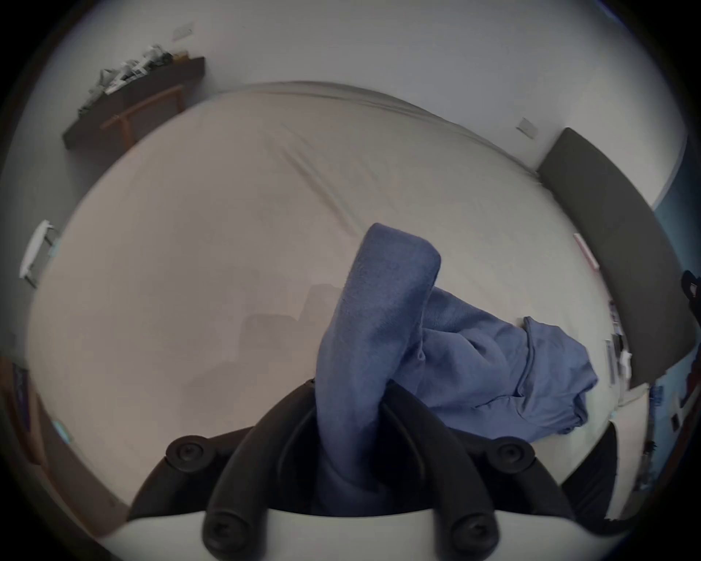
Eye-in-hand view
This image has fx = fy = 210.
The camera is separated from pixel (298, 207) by 250 millimeters.
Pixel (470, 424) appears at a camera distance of 146 millimeters.
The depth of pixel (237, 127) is 357 millimeters.
